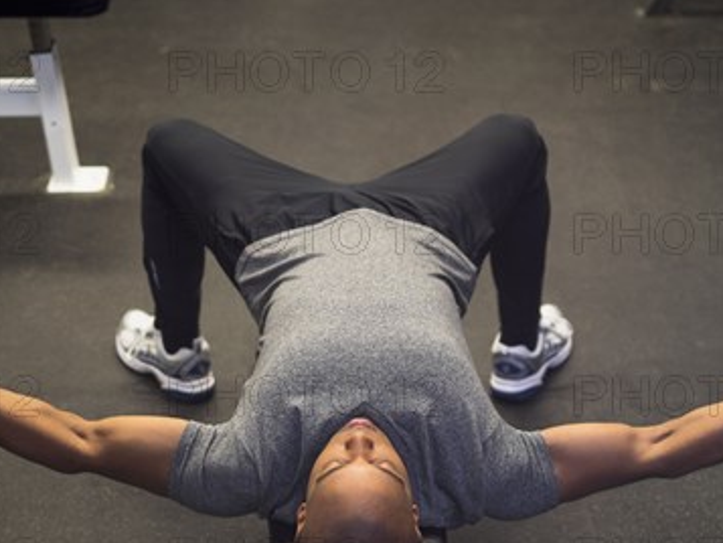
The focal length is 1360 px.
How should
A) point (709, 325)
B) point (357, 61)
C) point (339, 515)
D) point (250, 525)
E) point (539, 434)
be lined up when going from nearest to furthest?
point (339, 515), point (539, 434), point (250, 525), point (709, 325), point (357, 61)

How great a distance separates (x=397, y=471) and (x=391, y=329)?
0.69ft

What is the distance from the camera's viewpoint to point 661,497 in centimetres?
226

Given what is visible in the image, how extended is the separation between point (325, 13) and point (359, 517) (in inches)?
95.1

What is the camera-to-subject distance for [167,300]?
2309 mm

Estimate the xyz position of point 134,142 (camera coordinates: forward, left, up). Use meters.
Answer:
(3.17, 0.53, 0.30)

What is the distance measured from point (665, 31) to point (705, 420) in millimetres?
2018

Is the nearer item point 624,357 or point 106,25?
point 624,357

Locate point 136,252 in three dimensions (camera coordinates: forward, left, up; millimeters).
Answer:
(2818, 464, 40)

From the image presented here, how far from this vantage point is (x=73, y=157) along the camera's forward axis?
2993mm

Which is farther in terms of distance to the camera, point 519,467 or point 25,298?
point 25,298

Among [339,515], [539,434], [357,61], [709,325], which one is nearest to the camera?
[339,515]

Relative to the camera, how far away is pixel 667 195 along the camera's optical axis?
2990 millimetres

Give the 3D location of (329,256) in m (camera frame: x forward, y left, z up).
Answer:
(1.86, 0.04, 0.02)

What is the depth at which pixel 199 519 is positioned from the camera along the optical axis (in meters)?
2.23

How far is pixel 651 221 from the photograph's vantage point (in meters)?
2.91

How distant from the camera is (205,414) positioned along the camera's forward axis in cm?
243

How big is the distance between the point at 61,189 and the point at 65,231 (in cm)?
16

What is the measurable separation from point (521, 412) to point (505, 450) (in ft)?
2.42

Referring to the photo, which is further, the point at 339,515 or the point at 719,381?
the point at 719,381

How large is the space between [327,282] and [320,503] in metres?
0.38

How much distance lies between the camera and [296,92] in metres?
3.36

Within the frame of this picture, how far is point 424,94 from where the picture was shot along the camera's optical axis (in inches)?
132
